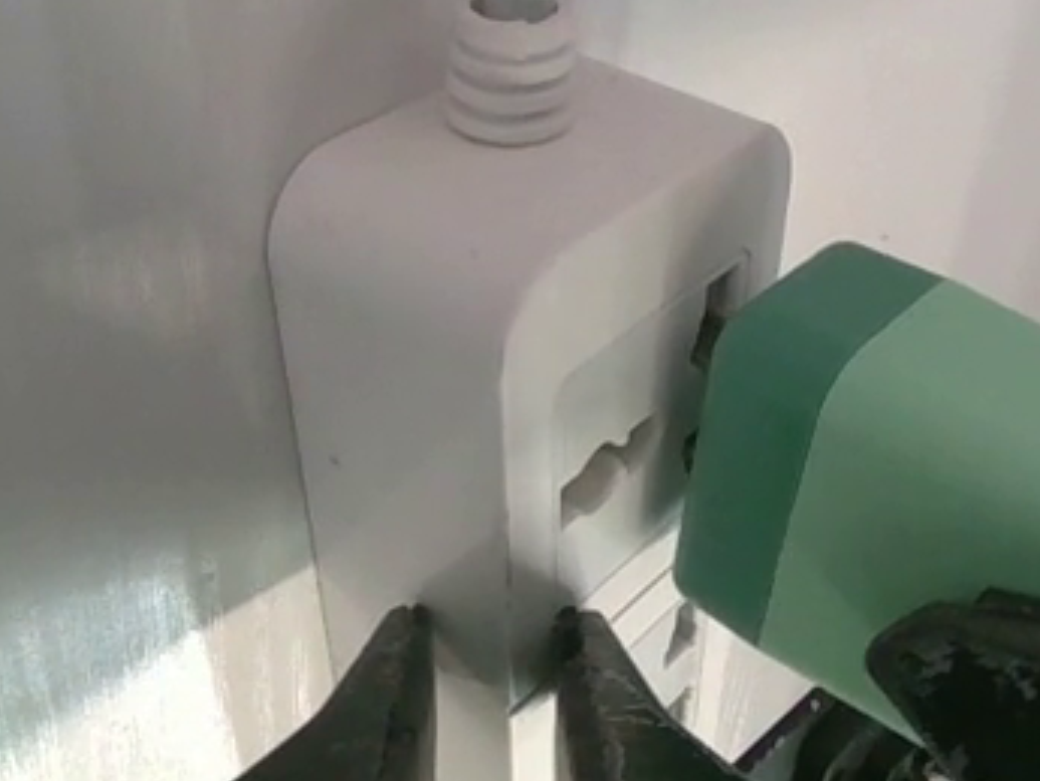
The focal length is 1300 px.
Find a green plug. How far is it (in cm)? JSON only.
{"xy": [942, 459], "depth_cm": 12.0}
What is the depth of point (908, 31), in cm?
22.0
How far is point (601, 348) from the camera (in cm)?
12.6
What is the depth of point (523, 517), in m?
0.127
